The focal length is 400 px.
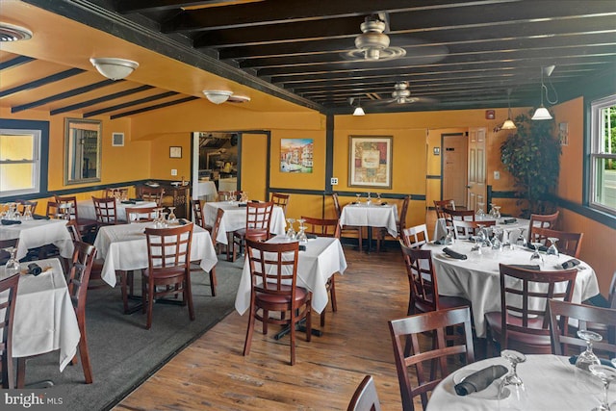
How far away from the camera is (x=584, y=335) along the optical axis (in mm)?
1689

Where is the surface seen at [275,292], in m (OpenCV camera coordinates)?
(-0.27, 0.73, 3.41)

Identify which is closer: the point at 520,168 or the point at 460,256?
the point at 460,256

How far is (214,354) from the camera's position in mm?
3533

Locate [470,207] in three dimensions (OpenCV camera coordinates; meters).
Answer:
(3.23, 0.04, 8.02)

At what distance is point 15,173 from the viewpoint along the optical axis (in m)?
6.87

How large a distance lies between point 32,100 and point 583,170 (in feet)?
27.3

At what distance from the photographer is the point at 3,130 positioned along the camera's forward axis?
6.61 m

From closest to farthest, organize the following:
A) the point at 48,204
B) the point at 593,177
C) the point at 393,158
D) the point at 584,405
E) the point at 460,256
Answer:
the point at 584,405 → the point at 460,256 → the point at 593,177 → the point at 48,204 → the point at 393,158

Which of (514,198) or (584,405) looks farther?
(514,198)

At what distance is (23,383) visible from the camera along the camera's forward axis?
2.75m

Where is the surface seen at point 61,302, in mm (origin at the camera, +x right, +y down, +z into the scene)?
(-1649, 649, 2688)

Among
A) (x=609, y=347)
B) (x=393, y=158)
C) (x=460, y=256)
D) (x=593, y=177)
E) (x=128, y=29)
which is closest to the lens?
(x=609, y=347)

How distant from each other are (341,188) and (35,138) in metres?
5.76

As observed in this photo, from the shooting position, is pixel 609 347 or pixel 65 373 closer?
pixel 609 347

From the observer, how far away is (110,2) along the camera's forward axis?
2752mm

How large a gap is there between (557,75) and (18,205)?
823cm

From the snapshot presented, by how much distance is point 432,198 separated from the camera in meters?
12.9

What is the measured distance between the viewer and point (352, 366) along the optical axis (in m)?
3.37

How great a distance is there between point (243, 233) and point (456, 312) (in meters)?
4.74

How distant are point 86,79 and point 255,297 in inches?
190

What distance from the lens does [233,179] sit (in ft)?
39.5

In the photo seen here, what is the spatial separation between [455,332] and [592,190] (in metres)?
2.99
